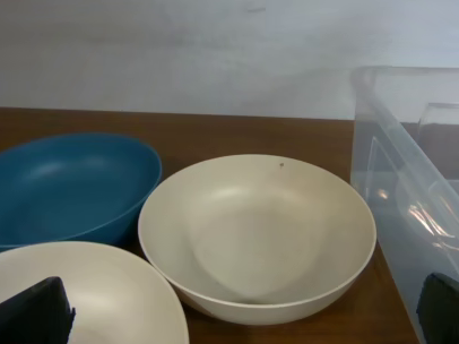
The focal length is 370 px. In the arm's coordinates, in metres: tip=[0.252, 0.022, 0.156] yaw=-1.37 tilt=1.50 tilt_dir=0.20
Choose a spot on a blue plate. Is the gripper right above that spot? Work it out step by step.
Blue plate: pixel (62, 188)
Where the gripper would land: below the picture
Error right in the picture ≈ -0.216 m
Error up in the picture ≈ 0.289 m
Picture right, in the arm's axes = (cos(yaw), sin(yaw)) = (cos(-1.37), sin(-1.37)) = (0.199, -0.980)
Picture up, in the arm's axes = (-sin(yaw), cos(yaw)) = (0.980, 0.199)
Move = error right × picture right + error up × picture up = -0.216 × (0.199, -0.980) + 0.289 × (0.980, 0.199) = (0.240, 0.269) m
Goal = tip + move = (0.252, 0.022) + (0.240, 0.269) = (0.492, 0.291) m
Distance to move = √(0.240² + 0.269²) = 0.361 m
Lined up (within 0.02 m)? 0.361 ≥ 0.02, so no
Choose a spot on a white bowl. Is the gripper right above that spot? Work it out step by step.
White bowl: pixel (259, 226)
Where the gripper would land: below the picture
Error right in the picture ≈ 0.013 m
Error up in the picture ≈ 0.227 m
Picture right, in the arm's axes = (cos(yaw), sin(yaw)) = (cos(-1.37), sin(-1.37)) = (0.199, -0.980)
Picture up, in the arm's axes = (-sin(yaw), cos(yaw)) = (0.980, 0.199)
Move = error right × picture right + error up × picture up = 0.013 × (0.199, -0.980) + 0.227 × (0.980, 0.199) = (0.225, 0.032) m
Goal = tip + move = (0.252, 0.022) + (0.225, 0.032) = (0.477, 0.054) m
Distance to move = √(0.225² + 0.032²) = 0.227 m
Lined up (within 0.02 m)? 0.227 ≥ 0.02, so no
